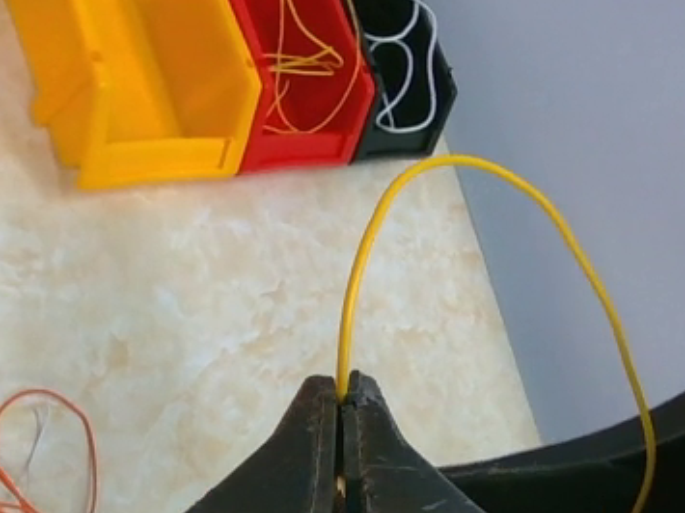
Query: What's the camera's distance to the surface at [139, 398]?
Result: Estimated at 0.443 m.
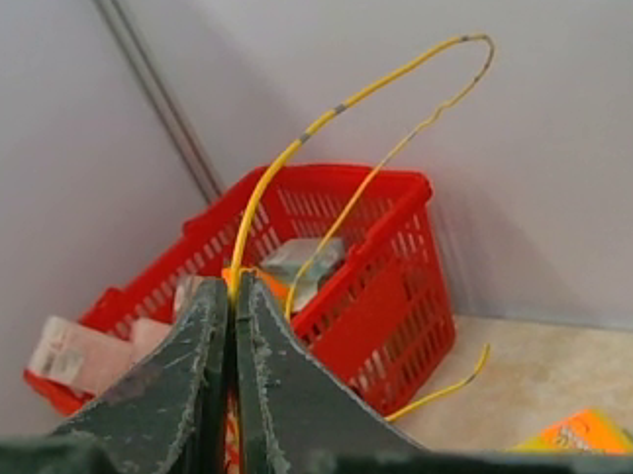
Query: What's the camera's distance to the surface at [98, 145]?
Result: Estimated at 1.046 m.
